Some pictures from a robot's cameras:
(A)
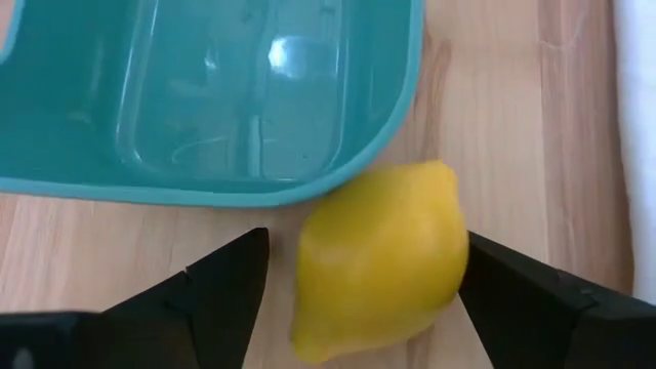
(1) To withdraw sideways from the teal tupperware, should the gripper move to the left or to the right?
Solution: right
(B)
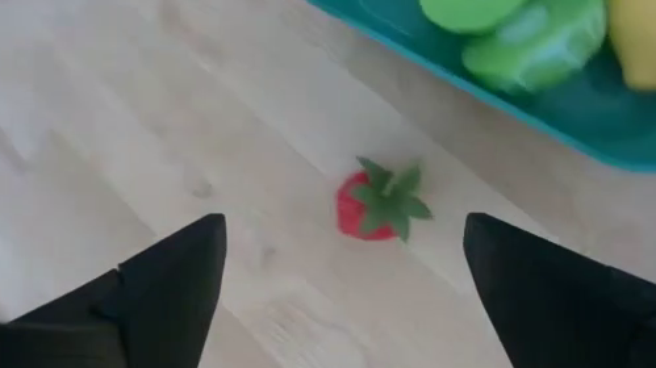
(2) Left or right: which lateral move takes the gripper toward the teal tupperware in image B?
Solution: right
